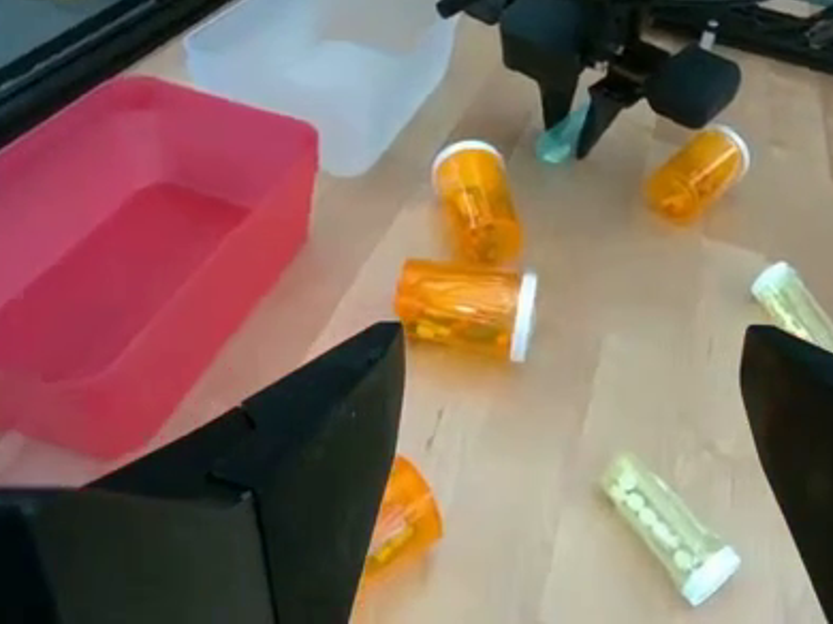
Q: Estimate the left/right move needed to align the gripper with the orange bottle at (708, 165).
[a] 4.9 inches left
[b] 4.9 inches right
A: b
Q: Left of the end effector or right of it, where's the yellow bottle at (470, 186)?
[a] left
[b] right
A: a
Q: From the tips of the fingers, how far is it to the red bin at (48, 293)?
[a] 7.0 inches
[b] 13.5 inches
A: b
Q: Is the gripper going to be short of the yellow bottle at (470, 186) even after moving 6.3 inches in the direction it points?
[a] Yes
[b] No
A: a
